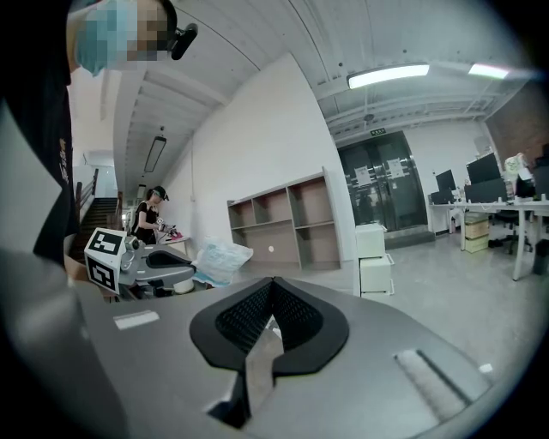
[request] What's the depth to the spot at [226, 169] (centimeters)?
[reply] I'd estimate 137.8 cm.
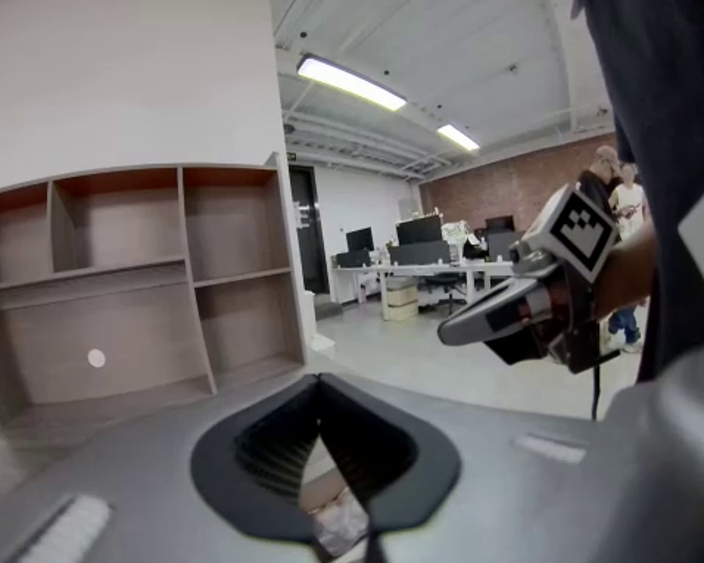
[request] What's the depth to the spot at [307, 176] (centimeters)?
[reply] I'd estimate 352.5 cm.
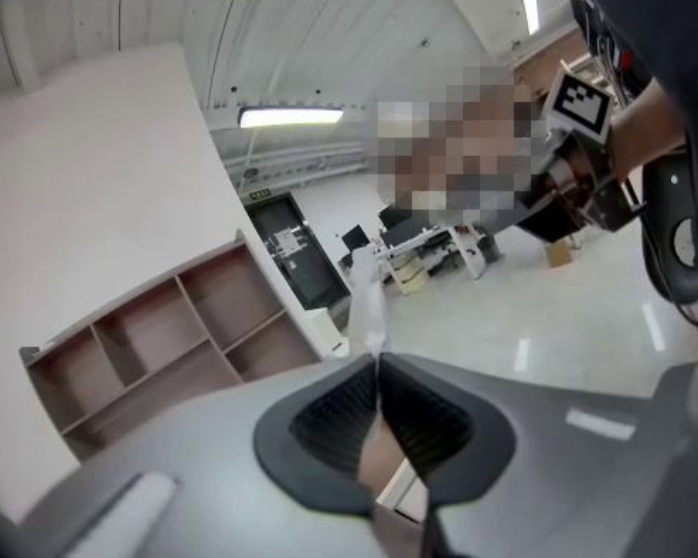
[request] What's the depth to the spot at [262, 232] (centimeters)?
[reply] I'd estimate 351.7 cm.
